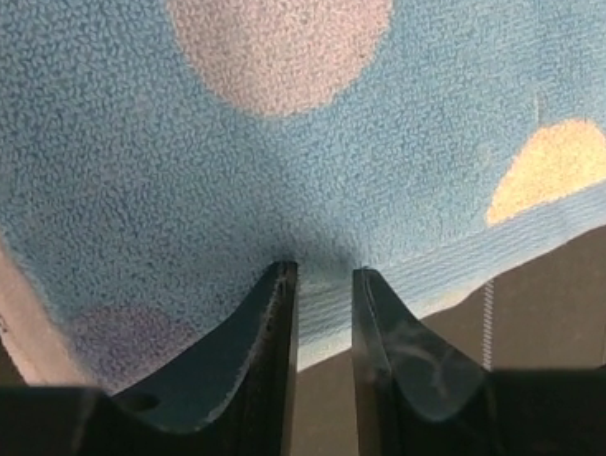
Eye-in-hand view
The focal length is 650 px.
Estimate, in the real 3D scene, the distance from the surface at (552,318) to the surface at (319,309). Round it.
They're about 0.09 meters apart.
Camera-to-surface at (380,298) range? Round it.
About 0.12 meters.
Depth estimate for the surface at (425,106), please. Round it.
That's 0.14 meters.
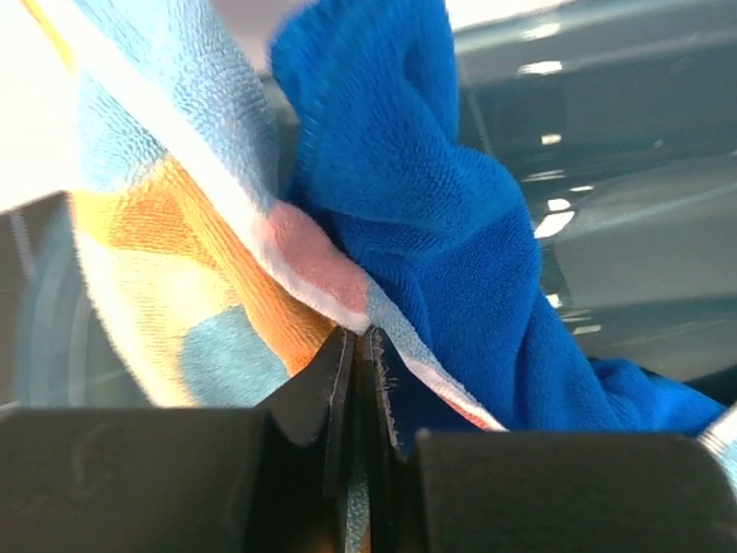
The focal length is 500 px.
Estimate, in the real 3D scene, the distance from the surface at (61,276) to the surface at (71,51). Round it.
They're about 0.15 meters apart.
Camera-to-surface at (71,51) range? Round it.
About 0.10 meters.
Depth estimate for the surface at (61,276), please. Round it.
That's 0.21 meters.
